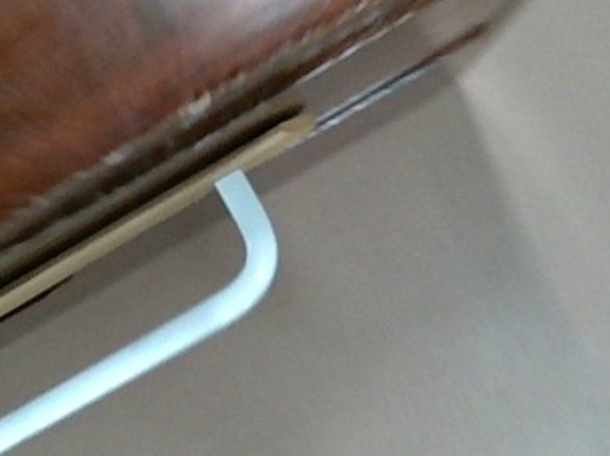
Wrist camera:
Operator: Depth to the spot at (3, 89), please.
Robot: 0.129 meters
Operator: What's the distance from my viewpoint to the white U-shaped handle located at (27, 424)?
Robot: 0.194 meters
